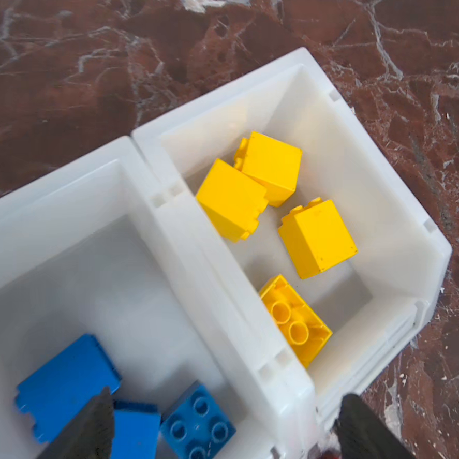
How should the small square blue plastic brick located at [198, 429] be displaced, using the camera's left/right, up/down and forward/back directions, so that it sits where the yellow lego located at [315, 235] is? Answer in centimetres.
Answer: 7.4 right, 9.8 up, 3.6 forward
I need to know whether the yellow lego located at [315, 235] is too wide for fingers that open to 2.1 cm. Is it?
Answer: yes
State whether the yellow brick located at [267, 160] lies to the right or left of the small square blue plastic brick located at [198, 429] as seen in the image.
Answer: right
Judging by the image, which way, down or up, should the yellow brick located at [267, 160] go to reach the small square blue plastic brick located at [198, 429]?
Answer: down
